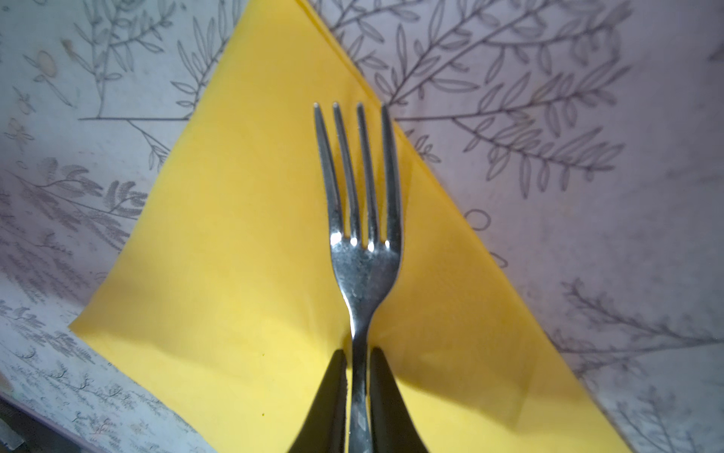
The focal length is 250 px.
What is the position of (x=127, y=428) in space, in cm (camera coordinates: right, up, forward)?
(-18.0, -15.1, 19.7)

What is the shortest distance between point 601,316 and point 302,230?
88 millimetres

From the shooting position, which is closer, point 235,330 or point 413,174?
point 413,174

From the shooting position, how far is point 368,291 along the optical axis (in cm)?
8.1

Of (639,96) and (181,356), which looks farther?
(181,356)

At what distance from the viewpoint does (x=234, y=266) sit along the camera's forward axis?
0.10 m

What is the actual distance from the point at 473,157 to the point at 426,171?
0.038 feet

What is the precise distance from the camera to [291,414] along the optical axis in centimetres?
12.2

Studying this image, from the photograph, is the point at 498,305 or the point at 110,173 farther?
the point at 110,173

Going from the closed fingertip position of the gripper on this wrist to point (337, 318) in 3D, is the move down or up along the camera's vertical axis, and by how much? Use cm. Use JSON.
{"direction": "up", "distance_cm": 1.8}

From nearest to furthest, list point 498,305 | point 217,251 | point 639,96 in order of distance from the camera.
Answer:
point 639,96, point 498,305, point 217,251

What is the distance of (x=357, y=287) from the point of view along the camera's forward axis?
8.1 centimetres

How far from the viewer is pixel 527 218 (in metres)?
0.07

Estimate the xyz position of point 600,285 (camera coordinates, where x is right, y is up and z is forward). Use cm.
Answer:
(6.3, -1.6, 6.5)

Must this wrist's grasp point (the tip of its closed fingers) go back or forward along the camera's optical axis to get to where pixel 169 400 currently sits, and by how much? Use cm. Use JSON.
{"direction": "forward", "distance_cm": 5.7}

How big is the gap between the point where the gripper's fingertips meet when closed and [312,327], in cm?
2.1

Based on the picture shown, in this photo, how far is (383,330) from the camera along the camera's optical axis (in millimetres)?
88

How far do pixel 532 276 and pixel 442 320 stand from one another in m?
0.03

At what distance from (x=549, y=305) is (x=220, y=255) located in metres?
0.11

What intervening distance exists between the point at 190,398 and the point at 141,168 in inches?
4.86

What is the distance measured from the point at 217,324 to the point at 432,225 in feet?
0.34

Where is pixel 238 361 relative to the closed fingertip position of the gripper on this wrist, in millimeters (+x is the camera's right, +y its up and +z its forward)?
(-55, -11, 24)

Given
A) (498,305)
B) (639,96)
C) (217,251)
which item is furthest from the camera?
(217,251)

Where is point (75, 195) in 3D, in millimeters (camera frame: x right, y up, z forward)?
(-128, 11, 114)

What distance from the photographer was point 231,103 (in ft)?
0.25

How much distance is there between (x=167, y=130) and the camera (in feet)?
0.29

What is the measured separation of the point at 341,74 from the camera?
0.06 meters
